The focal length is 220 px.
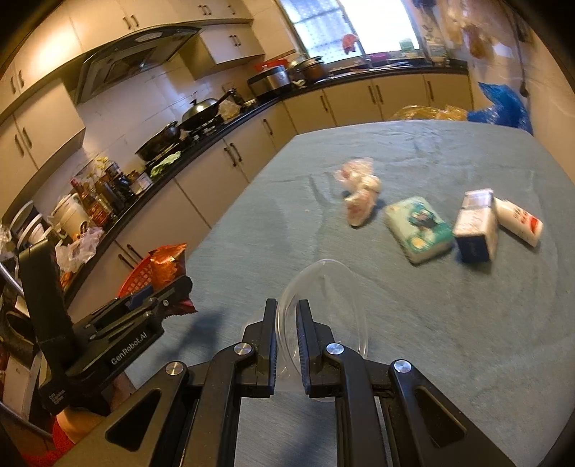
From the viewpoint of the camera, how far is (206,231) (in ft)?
3.538

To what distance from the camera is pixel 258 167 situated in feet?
4.414

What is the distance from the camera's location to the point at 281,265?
25.8 cm

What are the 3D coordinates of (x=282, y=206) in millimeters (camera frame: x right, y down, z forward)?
(-2, -66, 347)

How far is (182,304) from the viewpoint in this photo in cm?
19.4

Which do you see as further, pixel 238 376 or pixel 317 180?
pixel 317 180

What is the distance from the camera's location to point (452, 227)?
190mm

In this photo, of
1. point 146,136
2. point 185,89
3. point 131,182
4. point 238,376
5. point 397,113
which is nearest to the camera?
point 238,376

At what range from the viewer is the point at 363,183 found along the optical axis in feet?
0.815

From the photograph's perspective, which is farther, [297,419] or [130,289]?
[130,289]

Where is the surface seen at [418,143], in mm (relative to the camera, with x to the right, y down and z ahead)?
(261, -202, 331)

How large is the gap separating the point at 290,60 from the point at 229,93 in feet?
3.364

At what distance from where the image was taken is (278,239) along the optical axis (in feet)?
0.966

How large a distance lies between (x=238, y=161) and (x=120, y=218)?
0.741 m

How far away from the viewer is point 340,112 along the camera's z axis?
1.359 metres

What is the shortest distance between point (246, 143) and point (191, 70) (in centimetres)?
99.3

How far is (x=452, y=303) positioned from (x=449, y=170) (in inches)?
8.90

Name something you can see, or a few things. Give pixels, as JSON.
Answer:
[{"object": "clear plastic bag", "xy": [323, 305]}]
